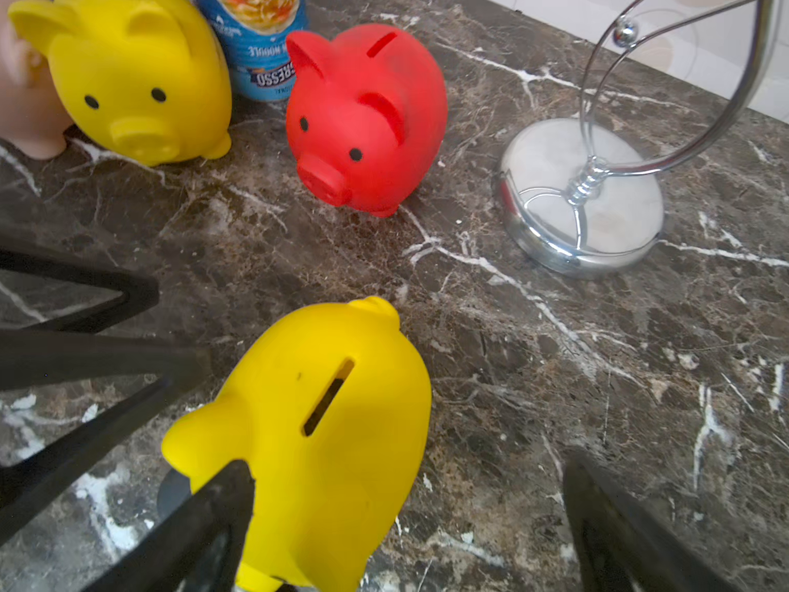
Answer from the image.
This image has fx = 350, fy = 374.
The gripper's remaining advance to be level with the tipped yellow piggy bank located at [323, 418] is 0.036 meters.
